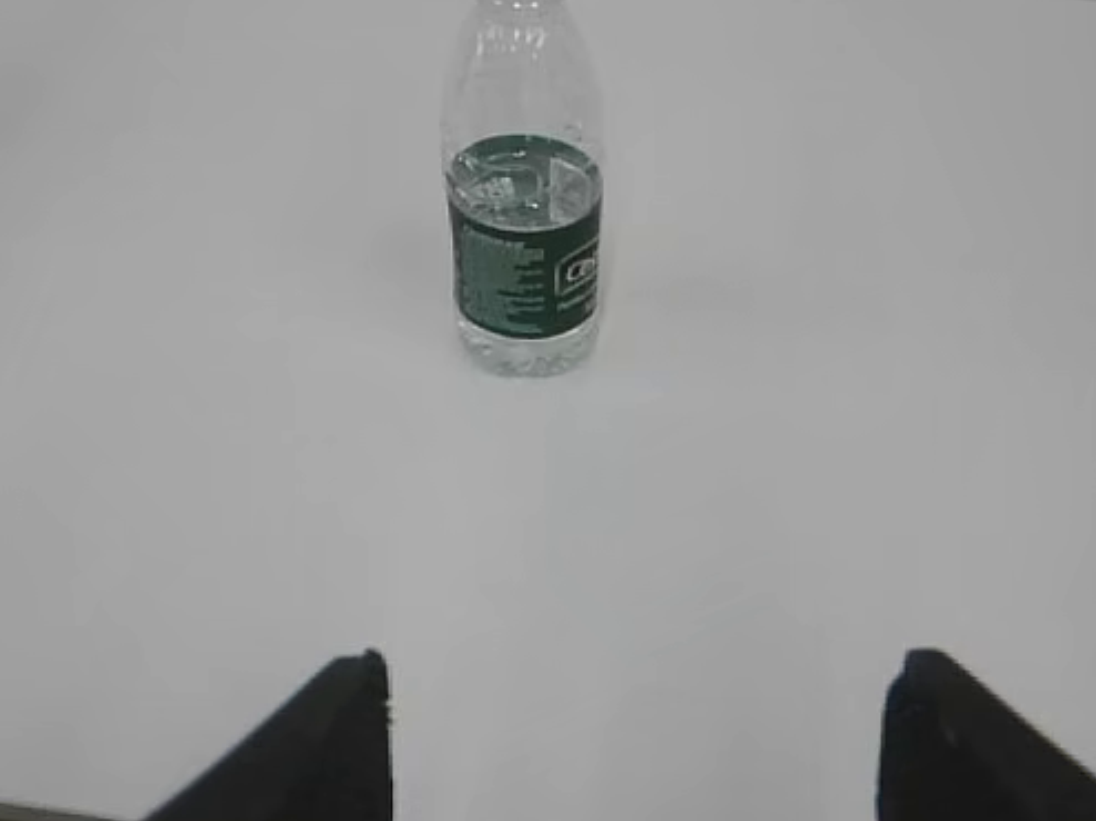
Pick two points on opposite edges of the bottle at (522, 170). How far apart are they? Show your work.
Physical span ≈ 5.5 cm
Edges: (447, 170), (600, 170)
Span in pixels = 600 − 447 = 153 px
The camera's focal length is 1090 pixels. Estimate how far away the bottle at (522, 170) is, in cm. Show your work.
Distance from the camera = focal length × physical span ÷ span in pixels = 1090 × 5.5 ÷ 153 = 39.2 cm
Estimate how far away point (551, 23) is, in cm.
35.8
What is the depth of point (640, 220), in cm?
52.3
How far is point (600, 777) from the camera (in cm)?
34.7
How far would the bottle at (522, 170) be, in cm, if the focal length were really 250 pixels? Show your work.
Distance from the camera = focal length × physical span ÷ span in pixels = 250 × 5.5 ÷ 153 = 9.0 cm
